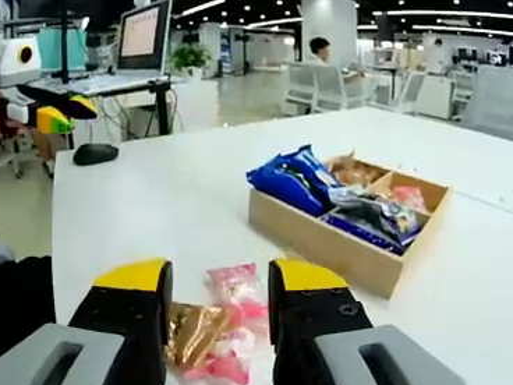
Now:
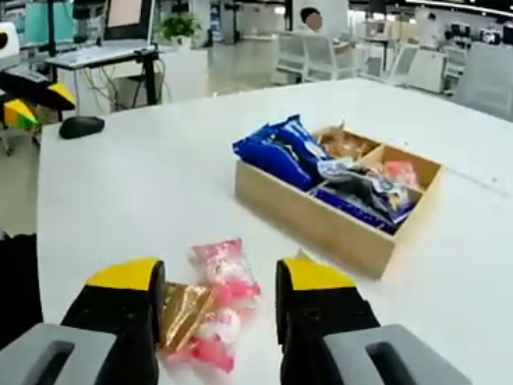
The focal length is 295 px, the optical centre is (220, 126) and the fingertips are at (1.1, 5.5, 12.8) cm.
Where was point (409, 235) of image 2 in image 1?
[416, 255]
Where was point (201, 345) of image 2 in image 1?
[217, 361]
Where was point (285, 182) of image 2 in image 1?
[296, 208]
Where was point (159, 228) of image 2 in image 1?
[174, 252]
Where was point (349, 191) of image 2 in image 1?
[359, 216]
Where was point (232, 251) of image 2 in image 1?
[246, 274]
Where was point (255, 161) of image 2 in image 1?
[268, 189]
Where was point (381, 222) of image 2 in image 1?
[390, 244]
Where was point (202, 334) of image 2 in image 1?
[218, 350]
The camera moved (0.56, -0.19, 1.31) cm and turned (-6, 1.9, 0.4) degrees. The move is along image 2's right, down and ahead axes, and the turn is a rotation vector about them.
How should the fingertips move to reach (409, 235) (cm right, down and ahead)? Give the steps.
Same point in image 1: (416, 255)
Lens distortion: too large to triangulate
Depth by eye ≈ 25.3 cm
Right of the camera ≈ 20.2 cm
Down from the camera ≈ 11.6 cm
Offset = (right, down, depth) − fingertips = (20.2, 11.6, 25.3) − (1.1, 5.5, 12.8) = (19.1, 6.1, 12.5) cm
Between the fingers? no
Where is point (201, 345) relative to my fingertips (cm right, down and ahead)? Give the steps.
Same point in image 1: (217, 361)
Lens distortion: too large to triangulate
Depth by eye ≈ 14.7 cm
Right of the camera ≈ -1.2 cm
Down from the camera ≈ 13.7 cm
Offset = (right, down, depth) − fingertips = (-1.2, 13.7, 14.7) − (1.1, 5.5, 12.8) = (-2.3, 8.2, 1.9) cm
Between the fingers? no
